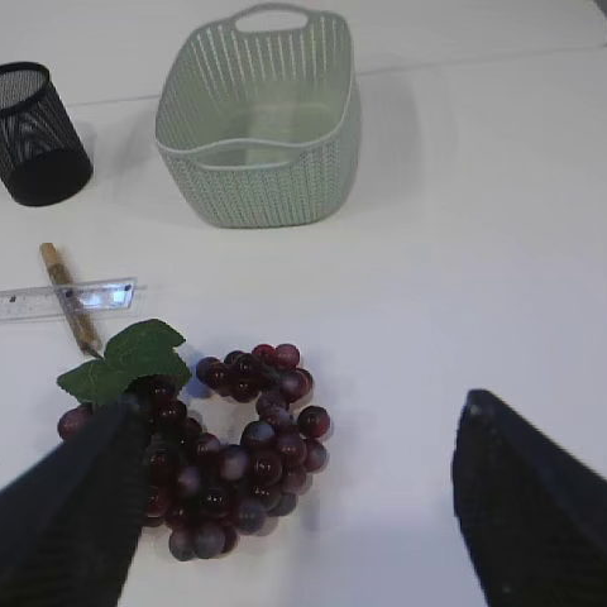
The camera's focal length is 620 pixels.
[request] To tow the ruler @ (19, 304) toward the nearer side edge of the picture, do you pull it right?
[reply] No.
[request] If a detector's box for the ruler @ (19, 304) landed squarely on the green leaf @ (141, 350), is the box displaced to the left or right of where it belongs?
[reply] Right.
